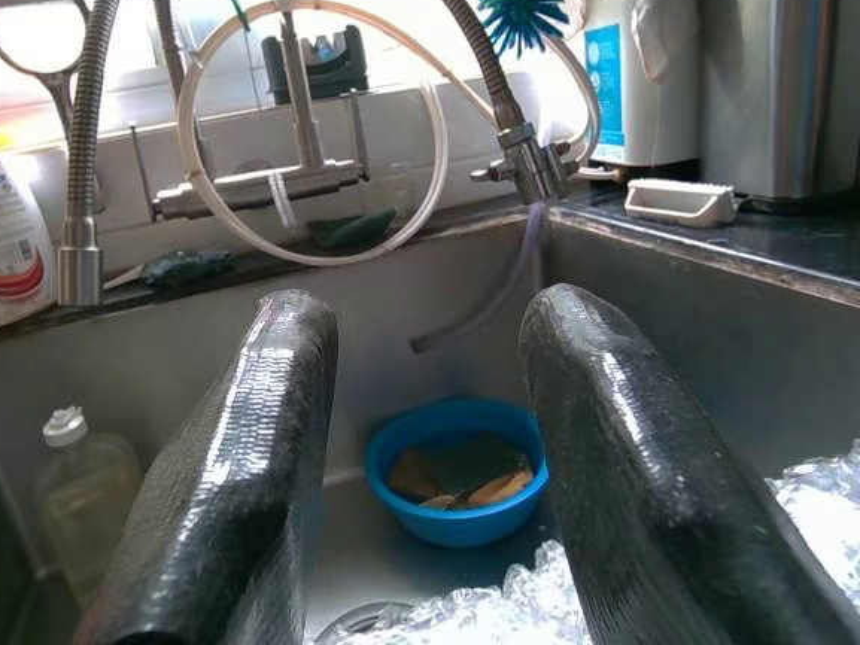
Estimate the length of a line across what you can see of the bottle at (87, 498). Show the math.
Physical size ≈ 13.1 cm
Edges: (77, 600), (94, 435)
Apparent size = √((94 - 77)² + (600 - 435)²) = 166 px
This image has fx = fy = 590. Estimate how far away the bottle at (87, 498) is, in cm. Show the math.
Depth = focal length · physical size / apparent size = 590 · 13.1 / 166 = 46.6 cm
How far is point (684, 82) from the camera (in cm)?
46.3
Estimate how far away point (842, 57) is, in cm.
38.7
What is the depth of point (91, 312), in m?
0.477
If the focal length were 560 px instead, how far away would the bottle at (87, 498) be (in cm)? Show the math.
Depth = focal length · physical size / apparent size = 560 · 13.1 / 166 = 44.2 cm
